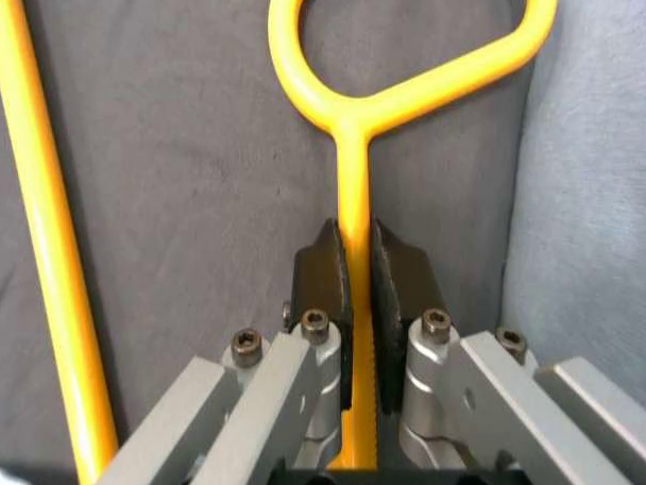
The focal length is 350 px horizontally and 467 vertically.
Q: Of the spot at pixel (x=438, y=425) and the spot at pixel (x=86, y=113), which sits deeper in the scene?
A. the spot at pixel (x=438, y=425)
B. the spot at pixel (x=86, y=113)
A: B
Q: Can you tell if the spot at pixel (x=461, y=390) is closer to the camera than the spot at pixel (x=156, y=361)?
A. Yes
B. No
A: A
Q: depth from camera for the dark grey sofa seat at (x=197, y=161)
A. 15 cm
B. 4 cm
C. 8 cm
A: A
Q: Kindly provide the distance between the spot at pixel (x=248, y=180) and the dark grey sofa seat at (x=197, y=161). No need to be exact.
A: 2 cm
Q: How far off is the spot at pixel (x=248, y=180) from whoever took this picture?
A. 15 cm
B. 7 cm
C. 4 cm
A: A
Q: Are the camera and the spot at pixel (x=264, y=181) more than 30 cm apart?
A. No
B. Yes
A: A
